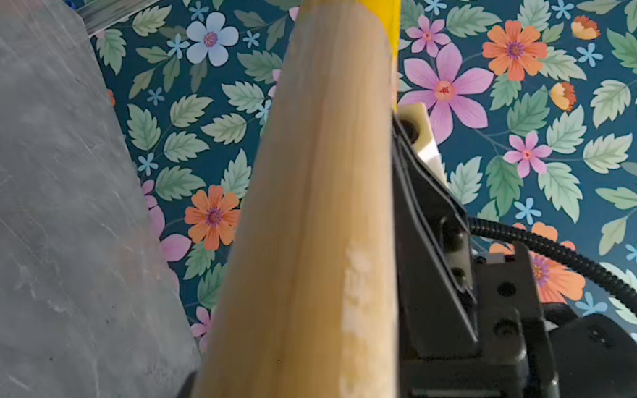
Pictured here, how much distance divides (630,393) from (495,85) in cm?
54.0

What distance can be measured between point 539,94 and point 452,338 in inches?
24.67

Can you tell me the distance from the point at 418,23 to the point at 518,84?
169mm

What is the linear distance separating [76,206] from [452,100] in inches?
20.38

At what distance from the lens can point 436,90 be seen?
716 mm

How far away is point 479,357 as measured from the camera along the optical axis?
16.9cm

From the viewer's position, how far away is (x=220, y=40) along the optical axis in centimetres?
74.9

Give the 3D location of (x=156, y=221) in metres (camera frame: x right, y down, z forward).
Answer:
(-0.246, 0.028, 0.733)

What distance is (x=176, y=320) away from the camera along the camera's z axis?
611 mm

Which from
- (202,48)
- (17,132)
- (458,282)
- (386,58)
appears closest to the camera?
(386,58)

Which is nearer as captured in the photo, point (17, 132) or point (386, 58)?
point (386, 58)

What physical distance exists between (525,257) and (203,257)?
57.8 centimetres

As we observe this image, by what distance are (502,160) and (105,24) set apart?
2.139 feet

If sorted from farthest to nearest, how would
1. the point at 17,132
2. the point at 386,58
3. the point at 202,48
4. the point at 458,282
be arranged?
the point at 202,48 → the point at 17,132 → the point at 458,282 → the point at 386,58

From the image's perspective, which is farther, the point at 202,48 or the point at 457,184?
the point at 202,48

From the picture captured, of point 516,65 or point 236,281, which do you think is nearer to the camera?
point 236,281

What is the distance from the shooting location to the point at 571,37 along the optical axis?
0.706 meters

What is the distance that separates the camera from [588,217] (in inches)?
26.97

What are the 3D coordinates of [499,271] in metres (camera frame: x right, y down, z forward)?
(0.071, 0.025, 0.202)

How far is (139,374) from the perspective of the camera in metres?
0.475

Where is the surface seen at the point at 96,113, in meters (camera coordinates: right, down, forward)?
(-0.292, -0.106, 0.613)

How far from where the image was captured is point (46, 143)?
1.514ft

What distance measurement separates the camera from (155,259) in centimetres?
62.2
